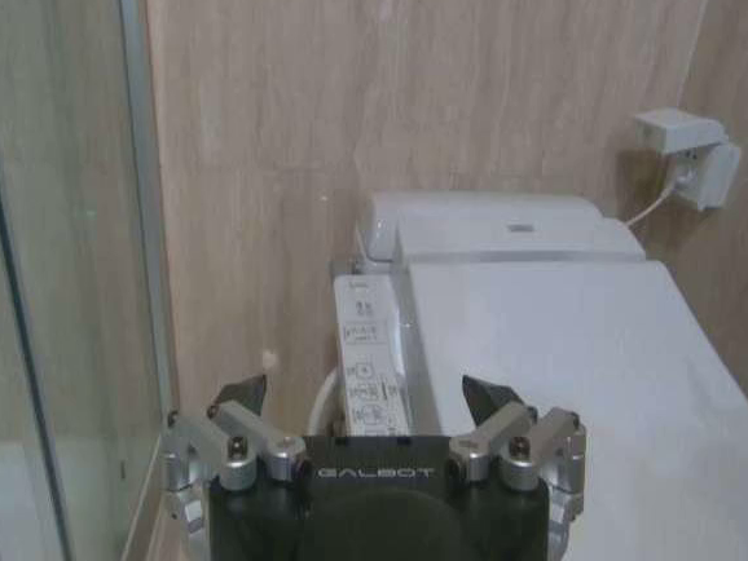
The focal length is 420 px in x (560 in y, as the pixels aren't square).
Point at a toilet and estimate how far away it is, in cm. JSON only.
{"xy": [524, 292], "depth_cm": 56.0}
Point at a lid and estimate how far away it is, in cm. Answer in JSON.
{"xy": [599, 340], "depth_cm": 52.4}
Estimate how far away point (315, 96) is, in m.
0.791
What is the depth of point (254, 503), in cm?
13.1
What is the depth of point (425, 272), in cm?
57.0
